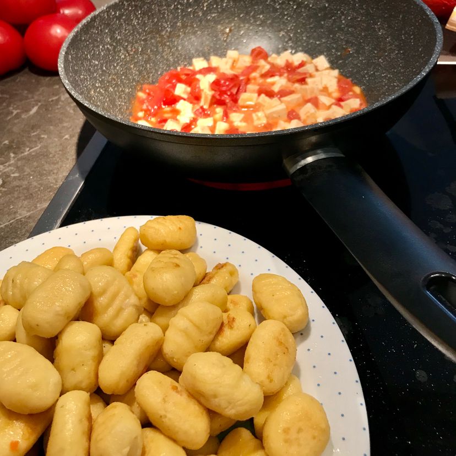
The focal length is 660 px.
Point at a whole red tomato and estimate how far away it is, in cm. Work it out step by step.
Pixel: (47, 39)
Edge pixels: (35, 64), (59, 13)
Size in pixels = sqrt((59 - 35)^2 + (64 - 13)^2) = 56 px
Actual size ≈ 5.8 cm
Distance = focal length * actual size / size in pixels = 660 * 5.8 / 56 = 68.4 cm
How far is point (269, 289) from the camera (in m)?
0.420
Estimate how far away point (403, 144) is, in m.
0.557
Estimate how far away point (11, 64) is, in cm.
69.5
